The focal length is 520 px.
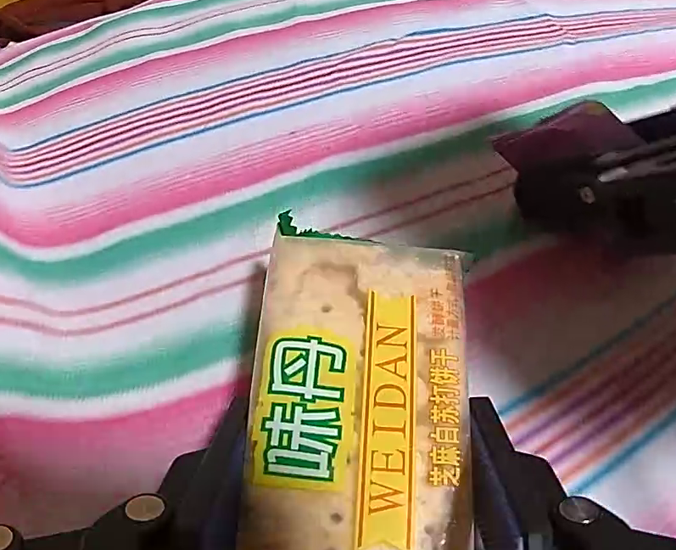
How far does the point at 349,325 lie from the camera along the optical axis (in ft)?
0.378

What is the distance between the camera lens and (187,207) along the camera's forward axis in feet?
0.576

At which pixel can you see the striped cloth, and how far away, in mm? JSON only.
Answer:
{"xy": [101, 204], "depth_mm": 177}

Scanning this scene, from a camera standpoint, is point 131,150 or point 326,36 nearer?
point 131,150

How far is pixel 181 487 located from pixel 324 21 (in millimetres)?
245

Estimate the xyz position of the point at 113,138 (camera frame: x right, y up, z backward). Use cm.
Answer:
(-9.5, 5.7, -20.0)

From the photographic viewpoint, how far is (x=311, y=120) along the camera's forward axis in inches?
8.05

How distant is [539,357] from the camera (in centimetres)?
13.9

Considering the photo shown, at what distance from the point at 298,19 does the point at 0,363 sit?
0.730ft

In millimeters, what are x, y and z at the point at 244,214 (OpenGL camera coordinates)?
(-31, 20, -173)

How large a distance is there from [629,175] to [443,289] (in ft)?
0.205

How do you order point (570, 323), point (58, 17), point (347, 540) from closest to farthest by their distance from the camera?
1. point (347, 540)
2. point (570, 323)
3. point (58, 17)

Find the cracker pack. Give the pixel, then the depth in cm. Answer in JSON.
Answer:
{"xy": [360, 433], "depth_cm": 10.1}

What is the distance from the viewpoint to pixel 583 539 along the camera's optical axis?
0.065m

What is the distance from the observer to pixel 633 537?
0.064m

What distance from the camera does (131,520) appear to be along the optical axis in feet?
0.235

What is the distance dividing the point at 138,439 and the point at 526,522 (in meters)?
0.097

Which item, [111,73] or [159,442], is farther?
[111,73]

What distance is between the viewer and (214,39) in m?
0.247
